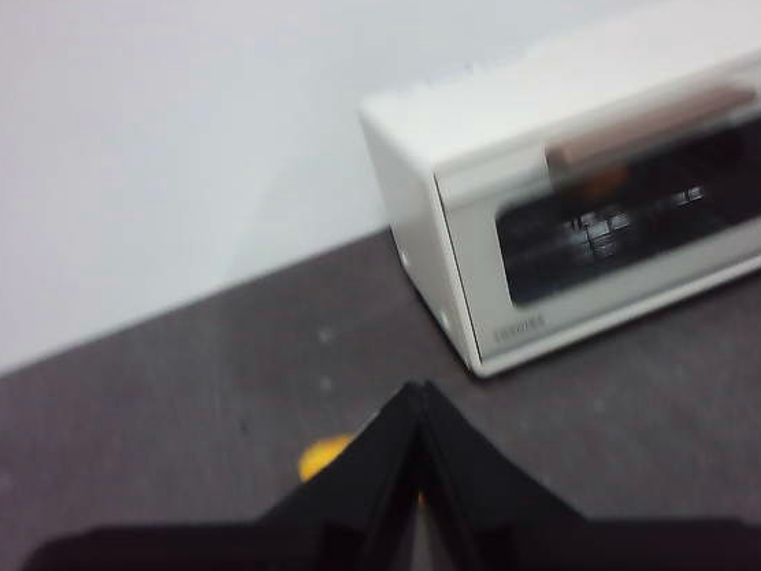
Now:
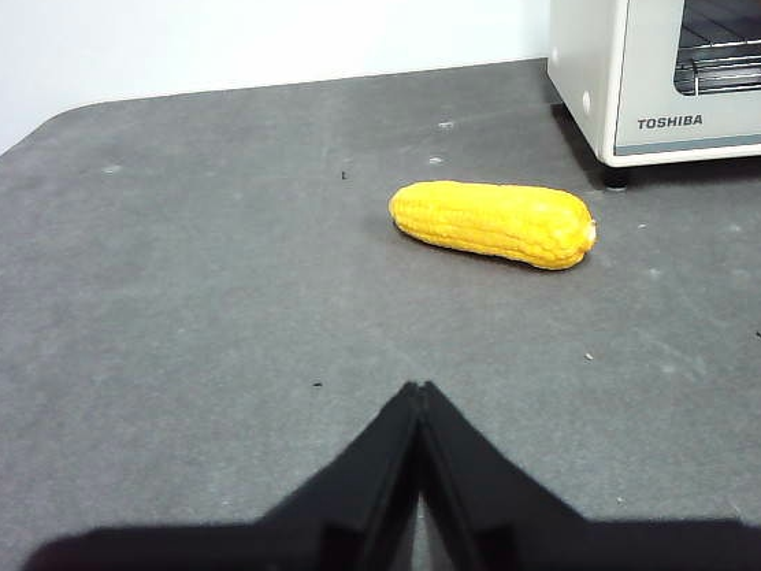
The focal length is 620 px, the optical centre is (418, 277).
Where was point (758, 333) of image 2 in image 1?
hidden
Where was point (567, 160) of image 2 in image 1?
[444, 355]
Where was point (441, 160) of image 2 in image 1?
[332, 383]
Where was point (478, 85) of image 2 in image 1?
[343, 277]
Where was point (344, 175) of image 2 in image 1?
[243, 426]
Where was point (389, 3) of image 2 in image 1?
[240, 222]
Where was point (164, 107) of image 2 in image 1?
[36, 378]
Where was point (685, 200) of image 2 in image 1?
[550, 381]
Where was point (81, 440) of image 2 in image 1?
out of view
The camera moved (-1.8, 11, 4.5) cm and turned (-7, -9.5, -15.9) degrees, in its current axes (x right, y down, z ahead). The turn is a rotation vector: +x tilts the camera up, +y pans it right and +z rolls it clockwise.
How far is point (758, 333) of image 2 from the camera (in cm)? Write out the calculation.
Match in image 1: hidden, so can't triangulate
Estimated depth ≈ 30.6 cm
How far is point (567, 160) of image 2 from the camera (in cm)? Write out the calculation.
Match in image 1: (444, 355)
Lens distortion: small
Without the rotation = (444, 355) rotated by (7, 9.5, 15.9) degrees = (534, 299)
Parallax in y = 299 - 160 = 139 px
Pixels from centre = 299 - 277 = 22 px
Depth = (focal length × move down - pixels from centre × move ahead) / parallax = (620 × 11 - 22 × 4.5) / 139 = (6820 - 99) / 139 = 6721 / 139 = 48.4 cm
